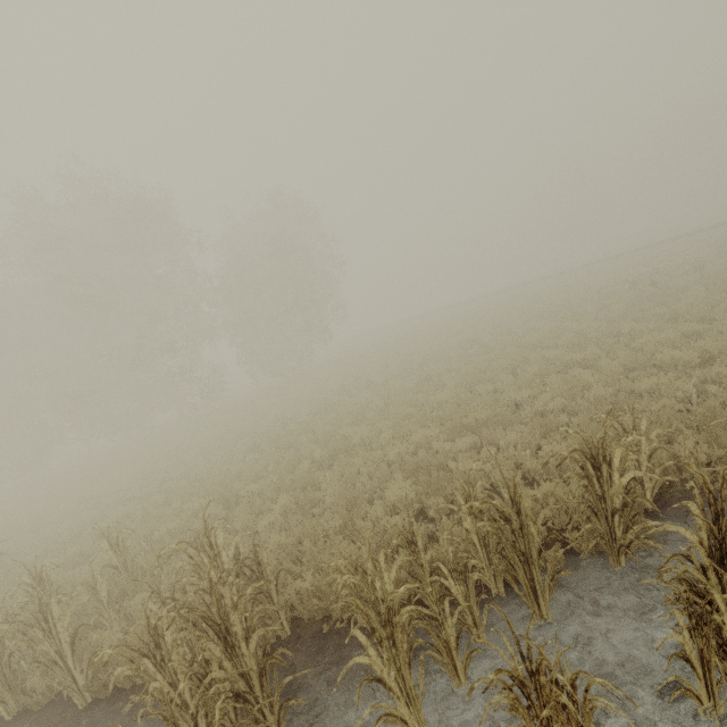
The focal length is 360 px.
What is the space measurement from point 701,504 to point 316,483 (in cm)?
748

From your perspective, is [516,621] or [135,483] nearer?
[516,621]

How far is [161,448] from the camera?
2031 centimetres

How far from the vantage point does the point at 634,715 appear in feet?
10.1

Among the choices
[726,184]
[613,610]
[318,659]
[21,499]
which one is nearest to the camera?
[613,610]

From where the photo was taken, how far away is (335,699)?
13.1ft

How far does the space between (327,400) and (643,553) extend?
47.7ft

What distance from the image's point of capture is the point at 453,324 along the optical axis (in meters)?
28.1

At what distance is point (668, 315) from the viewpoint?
11352 mm

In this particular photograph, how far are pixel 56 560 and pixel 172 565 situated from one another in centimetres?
431

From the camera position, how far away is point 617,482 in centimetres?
393

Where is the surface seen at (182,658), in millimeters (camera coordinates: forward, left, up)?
(3809, 1898, -3089)

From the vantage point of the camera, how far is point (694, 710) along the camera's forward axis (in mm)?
2992

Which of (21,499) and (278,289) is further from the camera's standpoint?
(278,289)

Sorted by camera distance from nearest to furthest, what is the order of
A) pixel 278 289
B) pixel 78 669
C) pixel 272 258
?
pixel 78 669, pixel 272 258, pixel 278 289

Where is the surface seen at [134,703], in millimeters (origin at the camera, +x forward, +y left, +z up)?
(4812, 3030, -4504)

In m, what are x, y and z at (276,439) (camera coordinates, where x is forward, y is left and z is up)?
(13.16, 3.15, -2.73)

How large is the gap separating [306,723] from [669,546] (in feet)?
15.1

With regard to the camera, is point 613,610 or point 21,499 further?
point 21,499

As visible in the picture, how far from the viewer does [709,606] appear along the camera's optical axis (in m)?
2.99

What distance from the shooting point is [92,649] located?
17.5ft
